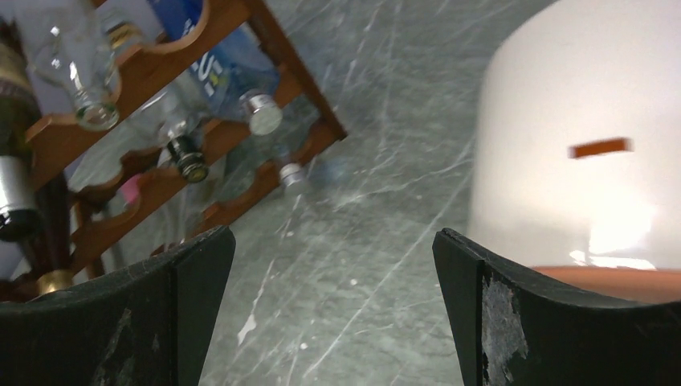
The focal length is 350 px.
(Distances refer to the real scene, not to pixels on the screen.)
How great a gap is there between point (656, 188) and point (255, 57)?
0.324 meters

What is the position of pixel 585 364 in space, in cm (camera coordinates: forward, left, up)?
(5.7, -4.0, -2.9)

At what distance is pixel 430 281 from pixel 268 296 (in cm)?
20.6

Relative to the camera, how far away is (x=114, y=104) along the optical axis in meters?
0.295

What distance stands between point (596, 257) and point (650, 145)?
0.054m

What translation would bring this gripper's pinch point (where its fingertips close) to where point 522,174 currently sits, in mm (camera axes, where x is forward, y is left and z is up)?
(37, -100, 28)

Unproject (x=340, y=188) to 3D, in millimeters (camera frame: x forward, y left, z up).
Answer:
(474, 8, 4)

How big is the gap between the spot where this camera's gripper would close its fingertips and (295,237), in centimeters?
32.8

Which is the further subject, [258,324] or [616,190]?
[258,324]

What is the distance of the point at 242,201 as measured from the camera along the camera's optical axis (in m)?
0.490

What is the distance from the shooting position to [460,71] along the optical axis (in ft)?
1.586

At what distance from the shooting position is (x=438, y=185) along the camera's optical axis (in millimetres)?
432

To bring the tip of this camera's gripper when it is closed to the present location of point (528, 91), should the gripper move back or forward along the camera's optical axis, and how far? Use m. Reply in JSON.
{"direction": "forward", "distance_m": 0.055}

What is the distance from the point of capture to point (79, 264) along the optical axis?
397 mm

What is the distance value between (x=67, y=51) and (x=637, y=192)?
406 millimetres

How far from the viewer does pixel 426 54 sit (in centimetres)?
51.2

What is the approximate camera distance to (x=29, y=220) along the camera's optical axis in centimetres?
26.6

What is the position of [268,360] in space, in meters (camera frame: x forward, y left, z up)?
(0.417, 0.094, -0.203)

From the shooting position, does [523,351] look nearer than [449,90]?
Yes

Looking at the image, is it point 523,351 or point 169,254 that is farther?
point 169,254

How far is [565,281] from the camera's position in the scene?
0.154 meters

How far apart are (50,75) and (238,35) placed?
16.5 centimetres

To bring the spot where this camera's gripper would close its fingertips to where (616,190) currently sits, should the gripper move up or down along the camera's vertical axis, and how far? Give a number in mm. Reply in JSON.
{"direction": "up", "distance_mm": 19}

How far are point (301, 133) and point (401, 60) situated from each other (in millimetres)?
190

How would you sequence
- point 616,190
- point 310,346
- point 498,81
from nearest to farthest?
point 616,190 < point 498,81 < point 310,346

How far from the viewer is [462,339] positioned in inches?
4.45

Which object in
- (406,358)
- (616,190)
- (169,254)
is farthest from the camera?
(406,358)
